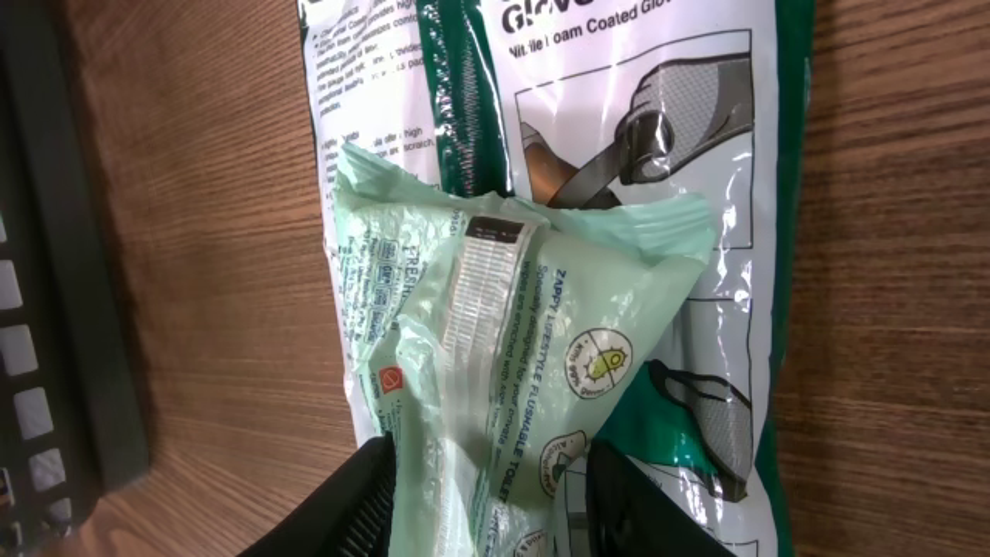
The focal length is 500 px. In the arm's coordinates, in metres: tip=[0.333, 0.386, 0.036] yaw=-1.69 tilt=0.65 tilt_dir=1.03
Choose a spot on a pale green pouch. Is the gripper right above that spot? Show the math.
Pale green pouch: pixel (511, 372)
Going straight down, the gripper lands at: (488, 461)
Offset right in the picture ≈ 0.005 m
Offset up in the picture ≈ 0.020 m
Picture right, in the arm's axes = (cos(yaw), sin(yaw)) = (cos(-1.69), sin(-1.69)) = (-0.119, -0.993)
Picture up, in the arm's axes = (-sin(yaw), cos(yaw)) = (0.993, -0.119)
Move = offset right × picture right + offset up × picture up = 0.005 × (-0.119, -0.993) + 0.020 × (0.993, -0.119) = (0.019, -0.007) m
Goal = tip + move = (0.333, 0.386) + (0.019, -0.007) = (0.352, 0.379) m
Distance to move = √(0.019² + (-0.007)²) = 0.02025 m
Lined up (within 0.02 m)? 0.02025 ≥ 0.02, so no
